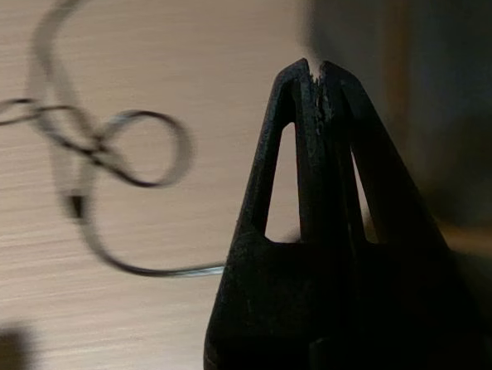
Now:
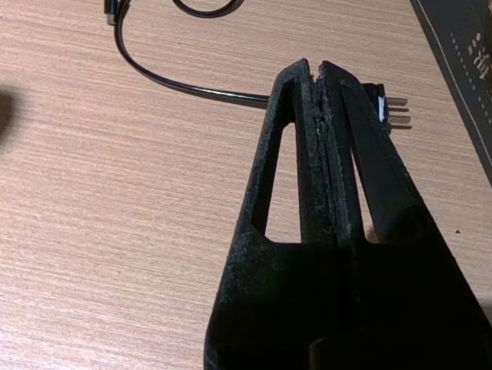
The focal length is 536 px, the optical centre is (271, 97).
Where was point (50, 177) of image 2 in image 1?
out of view
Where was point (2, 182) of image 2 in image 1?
out of view
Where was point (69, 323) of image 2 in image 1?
out of view
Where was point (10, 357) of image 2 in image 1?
out of view
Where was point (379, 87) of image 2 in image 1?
hidden
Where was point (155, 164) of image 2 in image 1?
[162, 359]
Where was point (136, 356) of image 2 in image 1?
out of view
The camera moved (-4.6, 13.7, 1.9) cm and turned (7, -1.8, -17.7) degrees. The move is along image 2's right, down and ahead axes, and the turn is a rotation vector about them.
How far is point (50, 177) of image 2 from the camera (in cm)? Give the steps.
Same point in image 1: out of view, so can't triangulate
Depth ≈ 28.2 cm
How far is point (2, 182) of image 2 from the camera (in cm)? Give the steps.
Same point in image 1: out of view, so can't triangulate
Depth ≈ 27.8 cm
